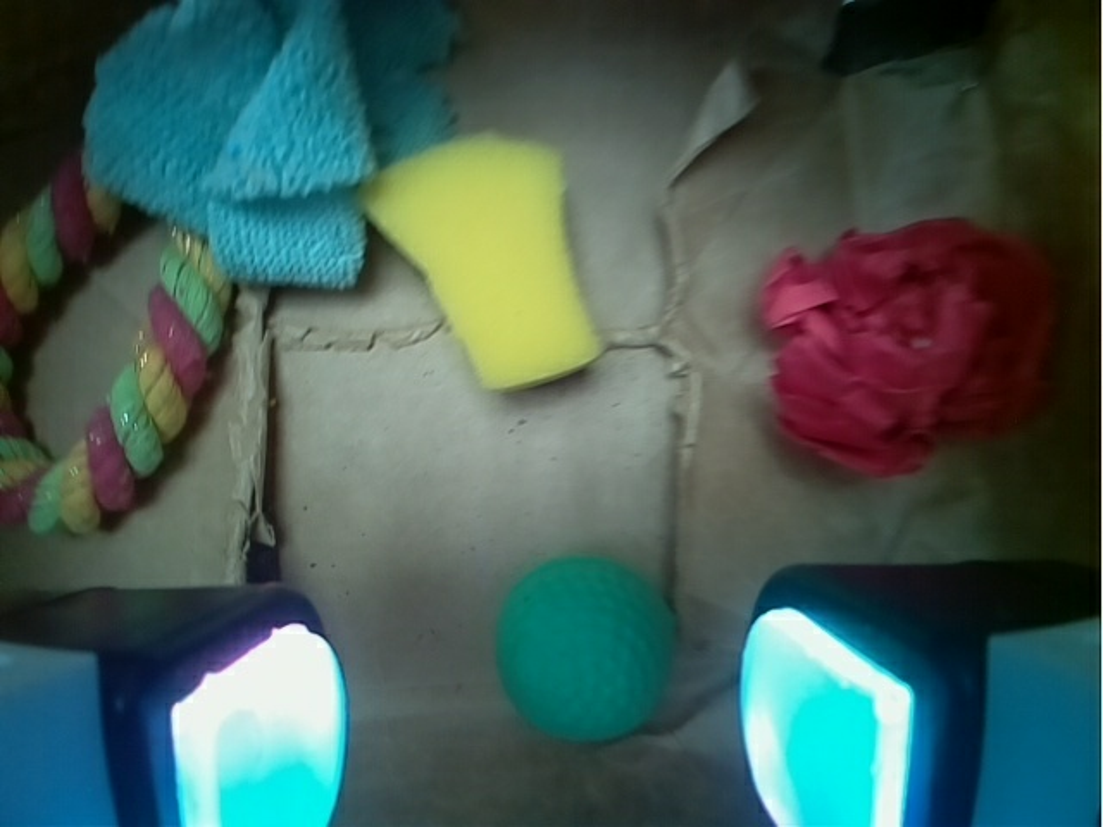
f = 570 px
The real width of the red ruffled puff is roughly 5 centimetres.
The vector from the red ruffled puff at pixel [905, 345] to the green ball at pixel [586, 648] has a length of 9 centimetres.
Looking through the camera, the teal cloth is about 10 centimetres away.
Looking through the camera, the green ball is about 11 centimetres away.
The yellow sponge lies at roughly 12 centimetres from the camera.
